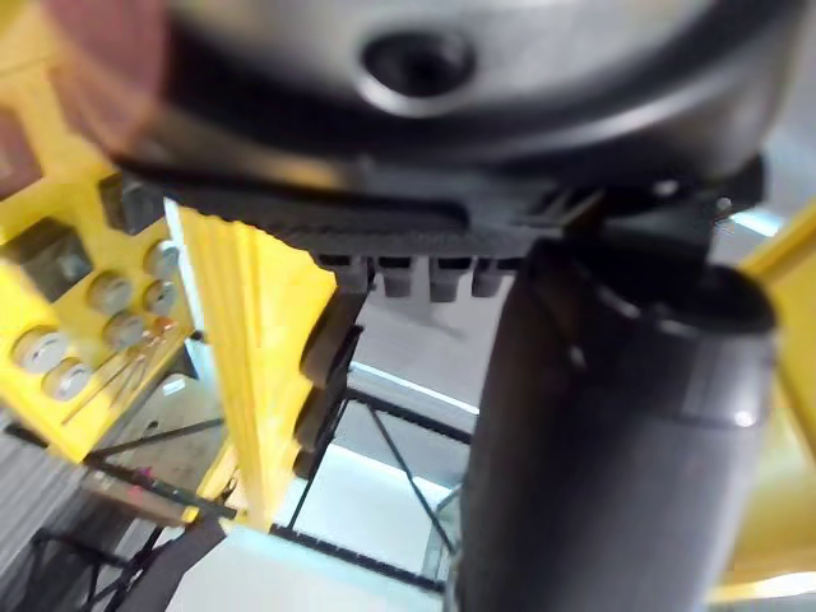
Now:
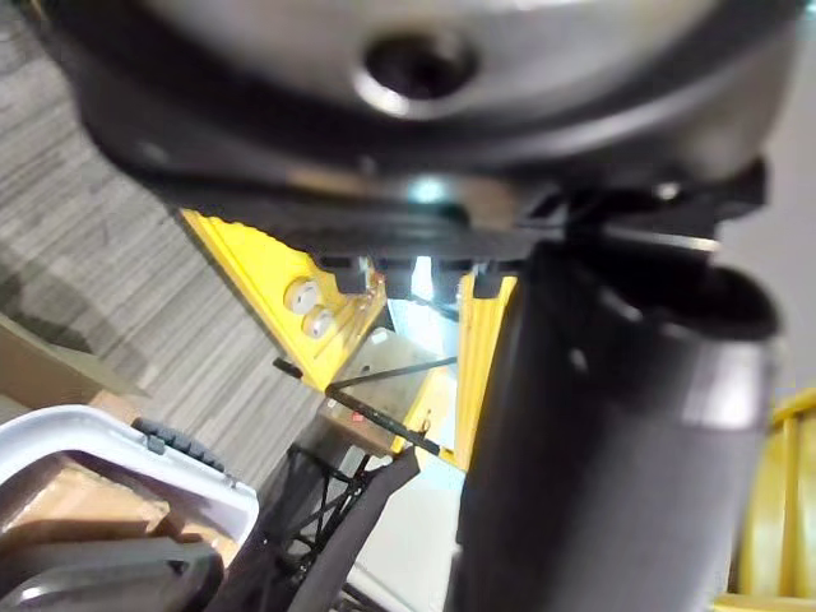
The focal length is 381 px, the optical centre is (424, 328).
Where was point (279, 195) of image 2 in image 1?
on the gripper
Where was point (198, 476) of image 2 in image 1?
out of view
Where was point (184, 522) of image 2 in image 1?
out of view
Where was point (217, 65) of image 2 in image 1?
on the gripper
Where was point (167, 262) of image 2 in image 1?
out of view
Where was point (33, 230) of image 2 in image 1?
out of view
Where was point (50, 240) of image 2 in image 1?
out of view
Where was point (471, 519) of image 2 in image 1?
on the gripper
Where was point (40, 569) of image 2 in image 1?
out of view
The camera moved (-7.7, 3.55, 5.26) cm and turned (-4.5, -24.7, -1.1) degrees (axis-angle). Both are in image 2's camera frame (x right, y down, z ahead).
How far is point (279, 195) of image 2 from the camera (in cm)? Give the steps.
Same point in image 1: it moves with the camera, so can't triangulate
Depth: about 5.1 cm
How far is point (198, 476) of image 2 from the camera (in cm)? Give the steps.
Same point in image 1: out of view, so can't triangulate
Depth: about 44.5 cm
